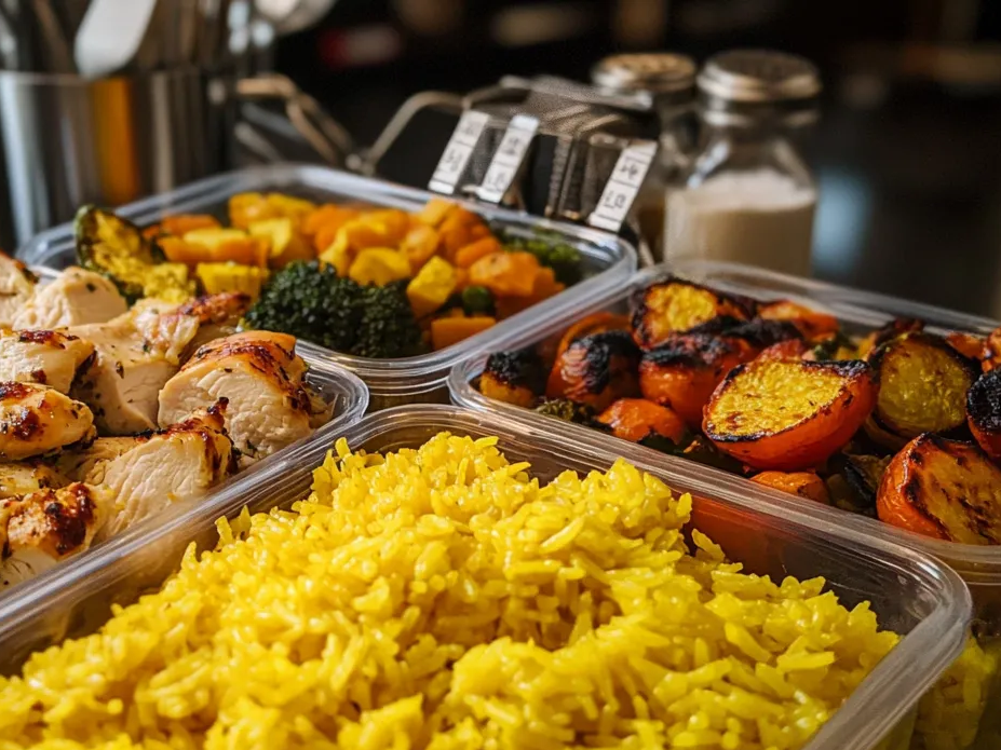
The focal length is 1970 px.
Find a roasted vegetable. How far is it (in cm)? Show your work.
Position in the image: (337, 312)
Edge pixels: (261, 295), (421, 332)
Span in the image = sqrt((421 - 261)**2 + (332 - 295)**2) = 164 px
Actual span ~ 5.2 cm
Depth = focal length * actual span / span in the image = 1970 * 5.2 / 164 = 62.5 cm
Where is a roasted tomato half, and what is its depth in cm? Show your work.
Position in the image: (789, 411)
Edge pixels: (703, 430), (875, 394)
Span in the image = sqrt((875 - 703)**2 + (430 - 394)**2) = 176 px
Actual span ~ 4.8 cm
Depth = focal length * actual span / span in the image = 1970 * 4.8 / 176 = 53.7 cm
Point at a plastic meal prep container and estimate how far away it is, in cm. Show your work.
Position in the image: (382, 193)
Edge pixels: (28, 241), (623, 278)
Span in the image = sqrt((623 - 28)**2 + (278 - 241)**2) = 596 px
Actual span ~ 21.3 cm
Depth = focal length * actual span / span in the image = 1970 * 21.3 / 596 = 70.4 cm
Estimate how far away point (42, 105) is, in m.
0.768
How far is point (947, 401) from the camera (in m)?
0.549
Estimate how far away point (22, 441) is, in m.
0.519
